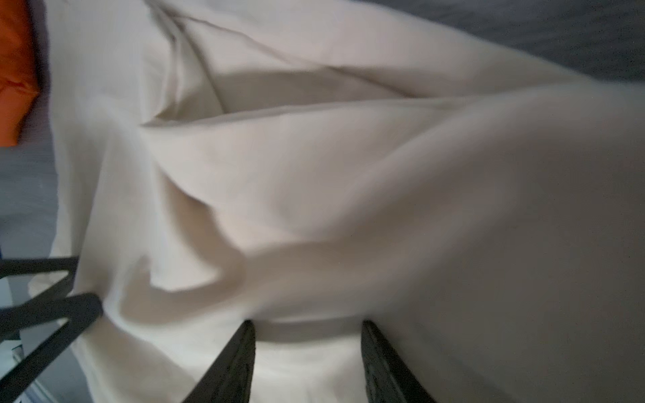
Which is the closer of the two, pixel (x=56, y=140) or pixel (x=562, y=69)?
pixel (x=562, y=69)
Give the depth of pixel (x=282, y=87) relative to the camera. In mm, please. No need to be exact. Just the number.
90
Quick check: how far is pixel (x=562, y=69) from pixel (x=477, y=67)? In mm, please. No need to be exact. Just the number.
21
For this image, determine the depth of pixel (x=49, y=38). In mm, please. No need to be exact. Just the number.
176
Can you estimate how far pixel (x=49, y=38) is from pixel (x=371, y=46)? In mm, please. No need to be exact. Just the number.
254
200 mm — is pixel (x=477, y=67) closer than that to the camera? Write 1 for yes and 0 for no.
1
